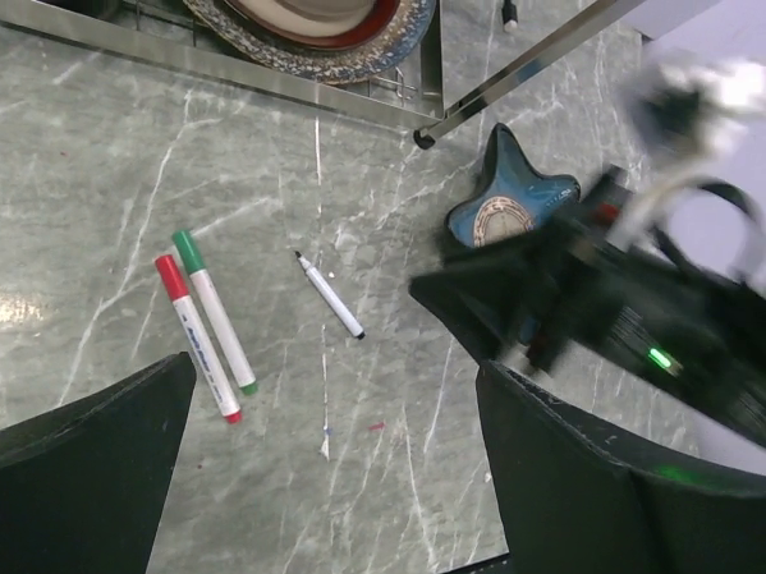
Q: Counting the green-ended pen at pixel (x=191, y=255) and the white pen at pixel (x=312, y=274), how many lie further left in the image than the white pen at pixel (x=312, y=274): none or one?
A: one
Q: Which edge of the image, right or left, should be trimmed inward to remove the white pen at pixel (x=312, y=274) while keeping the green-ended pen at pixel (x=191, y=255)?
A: right
